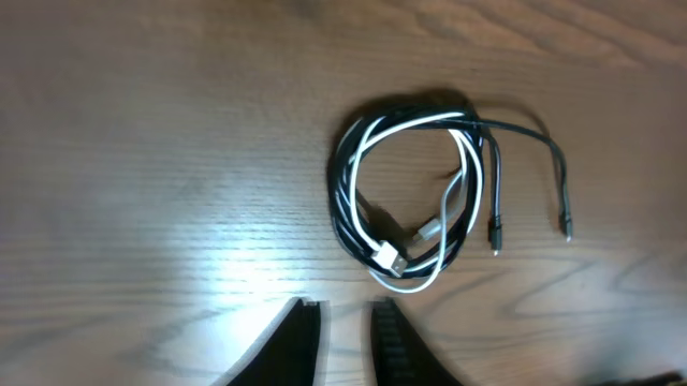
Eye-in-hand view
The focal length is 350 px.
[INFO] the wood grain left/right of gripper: Left.
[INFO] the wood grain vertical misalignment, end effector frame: Up: 3 centimetres.
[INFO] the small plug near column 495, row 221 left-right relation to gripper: Right.
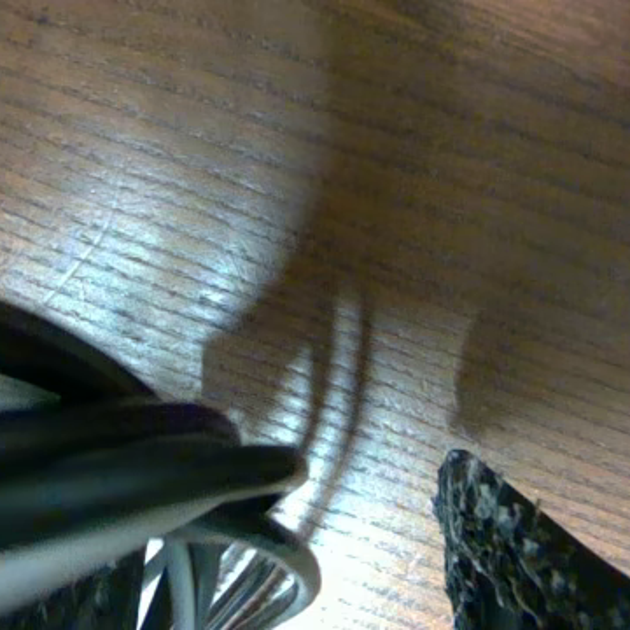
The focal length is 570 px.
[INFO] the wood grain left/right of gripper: Right.
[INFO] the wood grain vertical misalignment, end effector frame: Up: 4 centimetres.
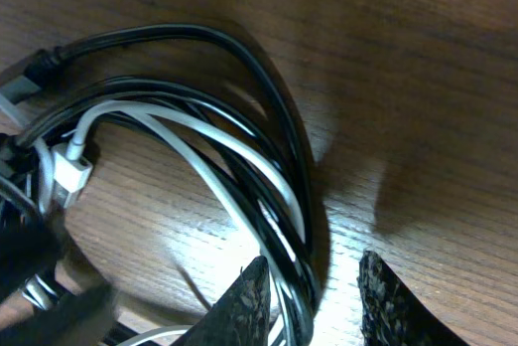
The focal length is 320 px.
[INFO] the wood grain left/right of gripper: Right.
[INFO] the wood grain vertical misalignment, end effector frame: Up: 5 centimetres.
